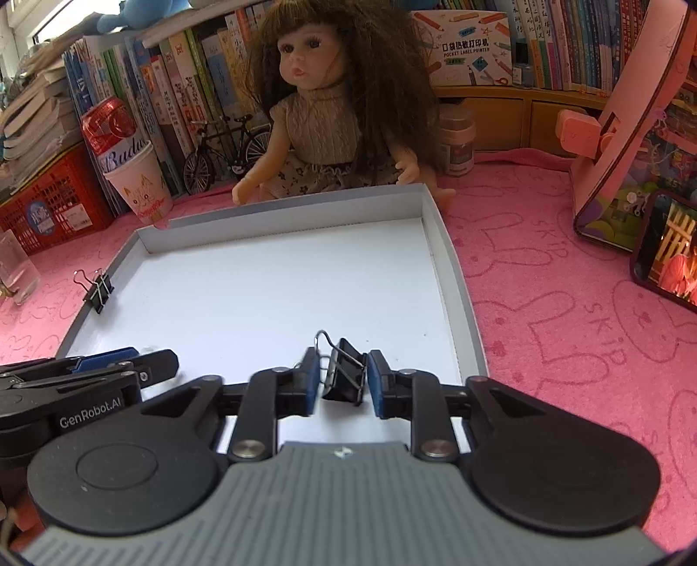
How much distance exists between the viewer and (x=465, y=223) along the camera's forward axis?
27.3cm

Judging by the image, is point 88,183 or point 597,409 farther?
point 88,183

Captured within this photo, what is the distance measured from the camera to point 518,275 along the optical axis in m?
0.22

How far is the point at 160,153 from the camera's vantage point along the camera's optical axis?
1.298 feet

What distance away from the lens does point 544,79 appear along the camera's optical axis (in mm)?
295

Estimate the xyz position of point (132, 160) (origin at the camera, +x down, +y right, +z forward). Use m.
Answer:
(-0.145, -0.262, 0.318)

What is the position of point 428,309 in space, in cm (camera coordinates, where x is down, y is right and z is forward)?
(2.1, 5.5, 20.8)

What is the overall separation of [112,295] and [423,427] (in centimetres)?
31.1

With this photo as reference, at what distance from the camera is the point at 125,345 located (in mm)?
223

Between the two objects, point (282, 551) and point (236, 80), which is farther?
point (236, 80)

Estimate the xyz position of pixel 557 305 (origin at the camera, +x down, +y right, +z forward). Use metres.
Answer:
(0.019, 0.149, 0.192)

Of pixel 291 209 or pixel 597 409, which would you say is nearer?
pixel 597 409

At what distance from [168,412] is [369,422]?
0.379ft

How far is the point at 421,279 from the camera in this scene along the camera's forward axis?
228 millimetres

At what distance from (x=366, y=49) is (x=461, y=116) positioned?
0.13m

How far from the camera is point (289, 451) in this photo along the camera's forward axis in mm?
56

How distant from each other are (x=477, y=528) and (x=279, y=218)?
0.28 m

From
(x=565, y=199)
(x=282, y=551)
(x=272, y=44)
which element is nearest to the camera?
(x=282, y=551)

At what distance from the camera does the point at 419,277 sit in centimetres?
23.0

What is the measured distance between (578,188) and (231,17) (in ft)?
1.43

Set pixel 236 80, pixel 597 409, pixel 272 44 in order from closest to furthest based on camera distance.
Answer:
pixel 597 409
pixel 272 44
pixel 236 80

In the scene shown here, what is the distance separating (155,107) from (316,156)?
271mm

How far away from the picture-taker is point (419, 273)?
9.17 inches
